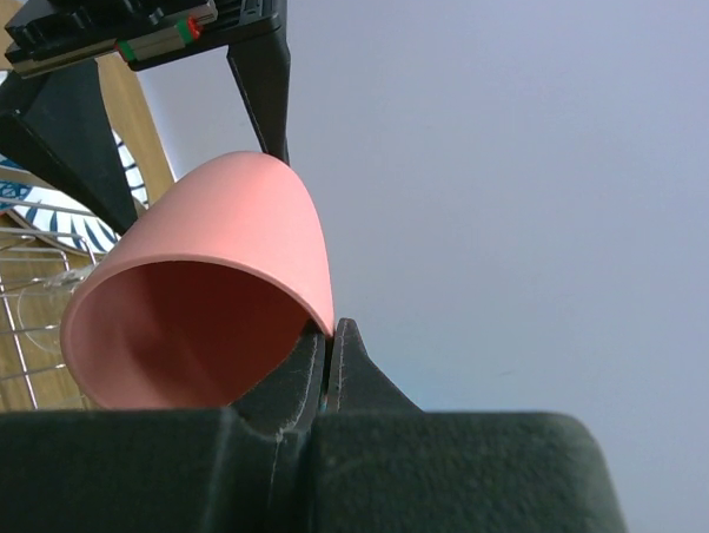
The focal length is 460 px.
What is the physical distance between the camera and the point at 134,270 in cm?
15.3

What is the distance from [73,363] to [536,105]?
544mm

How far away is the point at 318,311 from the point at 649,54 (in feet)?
1.82

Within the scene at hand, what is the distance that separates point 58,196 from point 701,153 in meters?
0.67

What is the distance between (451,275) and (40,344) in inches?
16.91

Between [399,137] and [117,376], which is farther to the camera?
[399,137]

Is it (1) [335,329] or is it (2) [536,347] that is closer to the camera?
(1) [335,329]

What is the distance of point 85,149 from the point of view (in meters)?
0.21

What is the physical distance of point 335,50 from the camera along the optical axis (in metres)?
0.60

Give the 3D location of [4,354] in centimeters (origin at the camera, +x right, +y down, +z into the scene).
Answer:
(-27.2, 6.8, 35.2)

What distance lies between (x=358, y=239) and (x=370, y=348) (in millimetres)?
141

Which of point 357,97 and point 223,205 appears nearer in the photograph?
point 223,205

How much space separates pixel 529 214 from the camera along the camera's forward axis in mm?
541

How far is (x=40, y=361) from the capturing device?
14.83 inches

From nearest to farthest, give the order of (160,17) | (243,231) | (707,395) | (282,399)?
(282,399) → (243,231) → (160,17) → (707,395)

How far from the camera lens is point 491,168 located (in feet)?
1.81

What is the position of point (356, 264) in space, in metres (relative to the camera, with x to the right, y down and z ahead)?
(0.002, -0.002, 0.603)

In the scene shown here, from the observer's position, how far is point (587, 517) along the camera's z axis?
0.098 feet

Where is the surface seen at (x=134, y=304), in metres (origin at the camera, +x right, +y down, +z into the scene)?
(-0.074, 0.013, 0.155)

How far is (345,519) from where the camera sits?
0.03 m

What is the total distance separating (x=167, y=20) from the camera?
0.16 meters

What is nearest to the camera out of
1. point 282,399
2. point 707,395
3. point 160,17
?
point 282,399

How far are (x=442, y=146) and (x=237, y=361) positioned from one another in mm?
460
